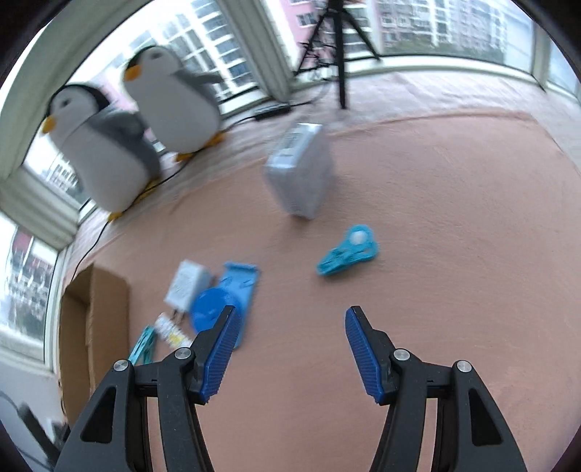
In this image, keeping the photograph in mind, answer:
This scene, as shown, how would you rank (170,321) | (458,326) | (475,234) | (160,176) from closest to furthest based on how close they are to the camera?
1. (458,326)
2. (475,234)
3. (170,321)
4. (160,176)

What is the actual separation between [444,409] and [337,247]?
13.8cm

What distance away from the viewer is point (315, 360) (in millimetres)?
159

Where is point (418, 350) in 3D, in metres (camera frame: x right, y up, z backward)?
(0.095, -0.074, -0.138)

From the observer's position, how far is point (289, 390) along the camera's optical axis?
0.505 ft

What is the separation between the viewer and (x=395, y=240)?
0.178 metres

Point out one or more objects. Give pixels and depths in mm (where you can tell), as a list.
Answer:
- tripod (337, 47)
- white charger (187, 283): 197 mm
- blue tape dispenser (225, 294): 185 mm
- teal clip (348, 254): 165 mm
- grey box (301, 174): 166 mm

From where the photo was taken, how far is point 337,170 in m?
0.228

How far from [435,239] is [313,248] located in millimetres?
112

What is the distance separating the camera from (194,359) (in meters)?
0.072

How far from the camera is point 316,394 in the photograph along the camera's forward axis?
0.482 ft

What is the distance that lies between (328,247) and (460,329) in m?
0.135

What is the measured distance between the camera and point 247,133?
0.316 metres

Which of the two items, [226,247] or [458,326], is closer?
[458,326]

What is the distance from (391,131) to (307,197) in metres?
0.161

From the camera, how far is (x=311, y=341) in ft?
0.545

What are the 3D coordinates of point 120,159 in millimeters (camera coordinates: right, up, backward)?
(-284, 154, -269)

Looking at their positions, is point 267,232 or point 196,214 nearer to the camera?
point 267,232
